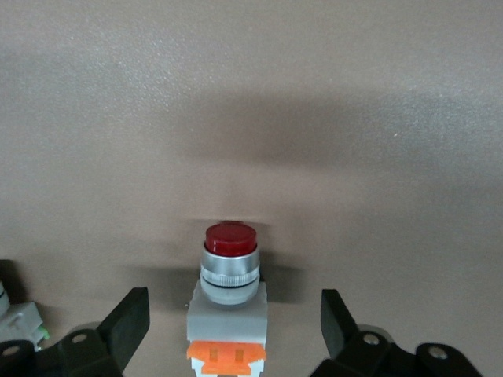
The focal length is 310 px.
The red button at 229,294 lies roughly 3.3 centimetres from the fingertips.
